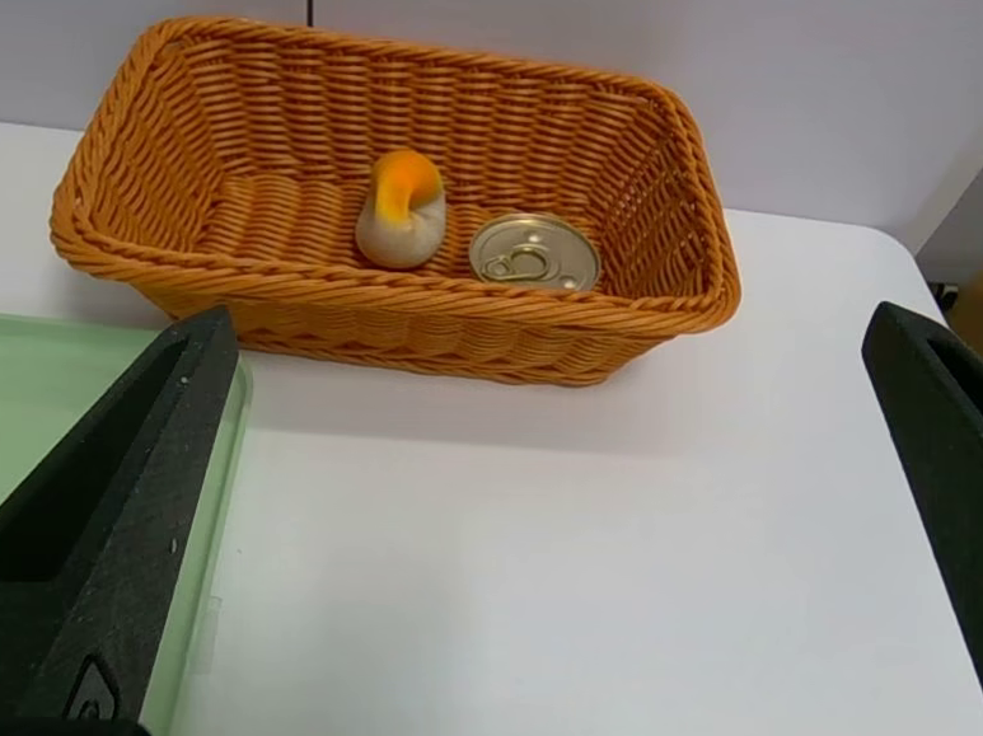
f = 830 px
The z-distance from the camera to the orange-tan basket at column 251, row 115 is 46.6 centimetres.
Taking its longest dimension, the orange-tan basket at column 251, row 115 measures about 29.6 centimetres.
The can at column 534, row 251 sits 42.4 centimetres from the camera.
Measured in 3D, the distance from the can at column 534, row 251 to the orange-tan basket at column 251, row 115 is 18.3 centimetres.
